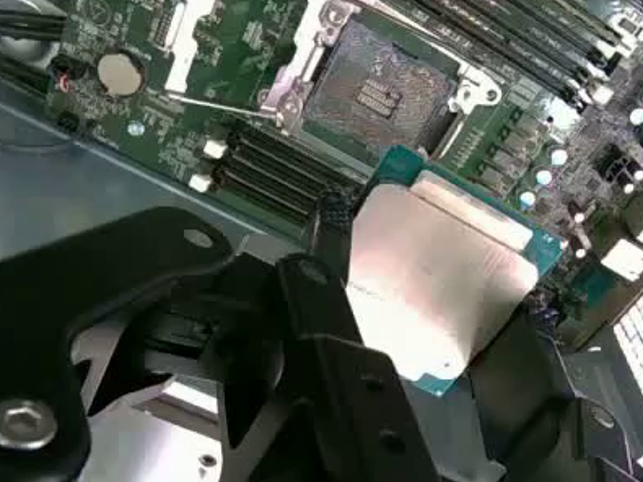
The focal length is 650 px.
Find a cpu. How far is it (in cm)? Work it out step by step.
Pixel: (437, 284)
Edge pixels: (351, 226), (506, 323)
Size in pixels = sqrt((506 - 351)^2 + (323 - 226)^2) = 183 px
Real size: about 4.3 cm
Depth = focal length * real size / size in pixels = 650 * 4.3 / 183 = 15.3 cm
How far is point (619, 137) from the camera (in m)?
0.322
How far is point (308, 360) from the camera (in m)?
0.089
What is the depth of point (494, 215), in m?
0.140
